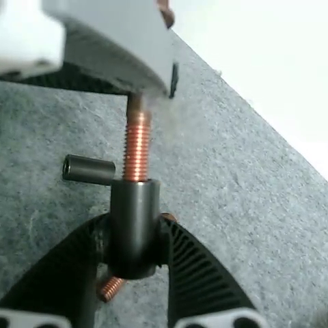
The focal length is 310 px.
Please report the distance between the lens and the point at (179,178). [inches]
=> Somewhere near 10.3 inches.
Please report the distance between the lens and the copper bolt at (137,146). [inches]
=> Somewhere near 4.3 inches.
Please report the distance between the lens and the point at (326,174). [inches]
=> Somewhere near 16.1 inches.
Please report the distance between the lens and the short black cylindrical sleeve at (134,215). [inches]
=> Somewhere near 4.3 inches.
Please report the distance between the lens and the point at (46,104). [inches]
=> Somewhere near 9.2 inches.
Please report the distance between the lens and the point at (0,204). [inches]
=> Somewhere near 6.7 inches.
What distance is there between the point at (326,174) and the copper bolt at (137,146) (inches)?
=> My estimate is 14.6 inches.
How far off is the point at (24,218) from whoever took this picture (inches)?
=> About 6.8 inches from the camera.
